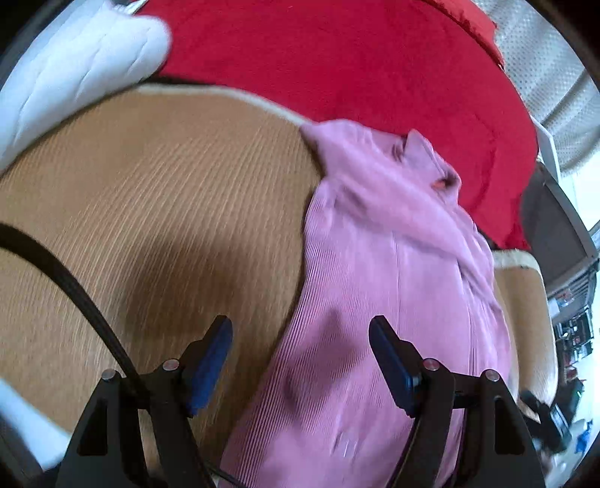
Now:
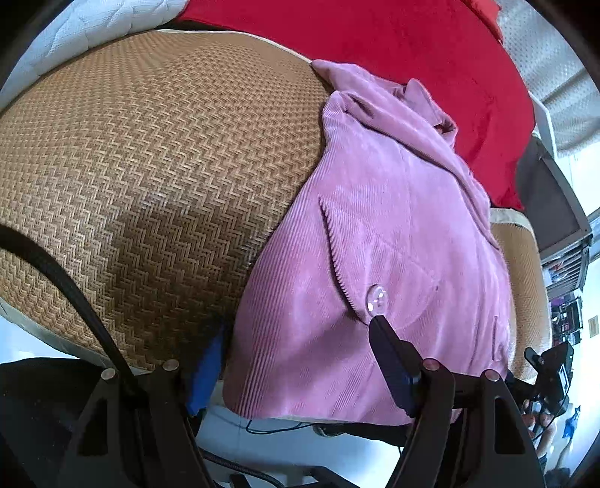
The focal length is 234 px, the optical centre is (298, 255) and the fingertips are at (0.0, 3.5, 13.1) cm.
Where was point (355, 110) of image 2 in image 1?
[345, 204]
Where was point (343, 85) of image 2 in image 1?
[333, 165]
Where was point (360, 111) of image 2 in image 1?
[350, 206]
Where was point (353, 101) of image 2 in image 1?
[343, 192]
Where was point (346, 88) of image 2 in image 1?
[336, 170]
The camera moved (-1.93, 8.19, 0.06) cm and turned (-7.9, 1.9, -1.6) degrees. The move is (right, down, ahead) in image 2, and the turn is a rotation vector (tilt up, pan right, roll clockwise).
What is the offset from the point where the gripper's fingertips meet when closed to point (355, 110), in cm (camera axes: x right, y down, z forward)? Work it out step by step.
In image 1: (345, 204)
Lens distortion: too large to triangulate
Depth by eye ≈ 19.8 cm
Right of the camera ≈ 5.8 cm
Down from the camera ≈ -14.7 cm
From the fingertips = (right, down, depth) − fingertips = (5.8, -14.7, 19.8) − (0.0, 3.5, 13.1) = (5.8, -18.2, 6.7) cm
Would closing now pinch that exact spot? no
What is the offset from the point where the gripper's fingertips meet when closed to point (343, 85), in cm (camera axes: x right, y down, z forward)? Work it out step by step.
In image 1: (333, 165)
Lens distortion: too large to triangulate
Depth by eye ≈ 21.8 cm
Right of the camera ≈ 5.4 cm
Down from the camera ≈ -20.1 cm
From the fingertips = (right, down, depth) − fingertips = (5.4, -20.1, 21.8) − (0.0, 3.5, 13.1) = (5.4, -23.6, 8.7) cm
Would closing now pinch that exact spot? no
